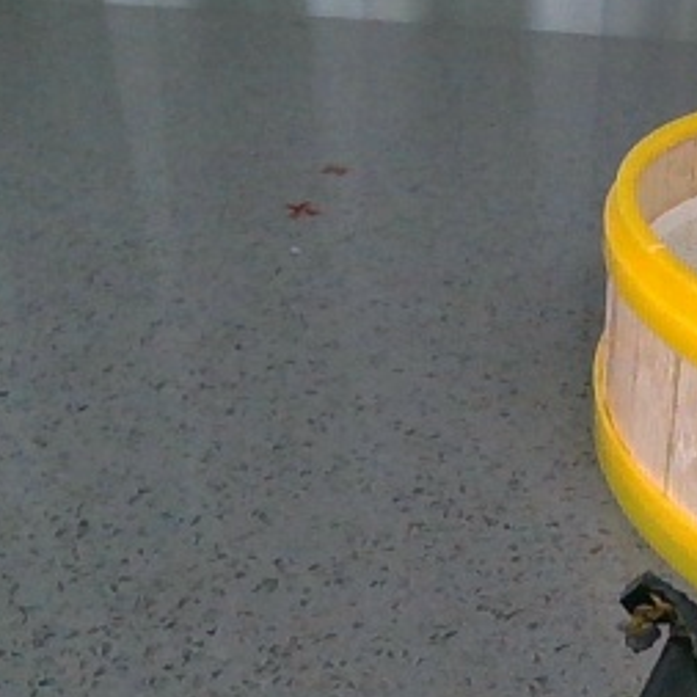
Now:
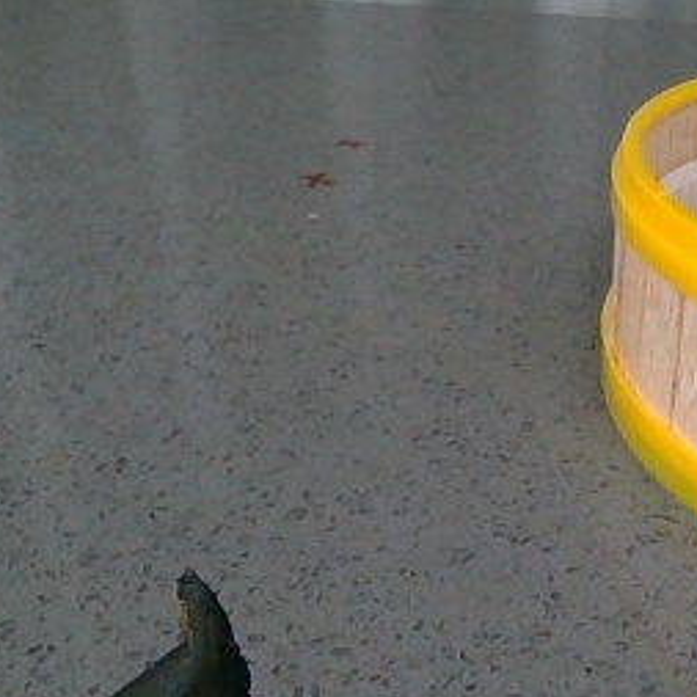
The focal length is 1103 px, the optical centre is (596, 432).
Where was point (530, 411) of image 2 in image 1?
[517, 467]
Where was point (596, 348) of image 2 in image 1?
[588, 397]
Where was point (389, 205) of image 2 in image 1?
[375, 237]
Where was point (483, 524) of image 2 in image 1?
[466, 597]
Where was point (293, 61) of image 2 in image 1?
[280, 81]
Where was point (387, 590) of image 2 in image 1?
[361, 673]
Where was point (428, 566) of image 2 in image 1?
[406, 645]
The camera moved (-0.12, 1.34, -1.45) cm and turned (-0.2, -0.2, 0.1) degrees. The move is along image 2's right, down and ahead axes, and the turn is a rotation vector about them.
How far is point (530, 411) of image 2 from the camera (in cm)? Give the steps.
In image 1: (517, 467)
Lens distortion: small
Without the rotation = (517, 467) rotated by (0.2, 0.2, -0.1) degrees = (521, 463)
Shift in y = 463 − 411 = 52 px
Pixels from centre = 463 − 432 = 31 px
Depth = (focal length × move down − pixels from centre × move ahead) ÷ shift = (1103 × 1.34 − 31 × (-1.45)) ÷ 52 = (1478.02 − (-44.95)) ÷ 52 = 1522.97 ÷ 52 = 29.3 cm
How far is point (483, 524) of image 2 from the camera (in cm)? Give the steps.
In image 1: (466, 597)
Lens distortion: small
Without the rotation = (466, 597) rotated by (0.2, 0.2, -0.1) degrees = (470, 593)
Shift in y = 593 − 524 = 69 px
Pixels from centre = 593 − 432 = 161 px
Depth = (focal length × move down − pixels from centre × move ahead) ÷ shift = (1103 × 1.34 − 161 × (-1.45)) ÷ 69 = (1478.02 − (-233.45)) ÷ 69 = 1711.47 ÷ 69 = 24.8 cm
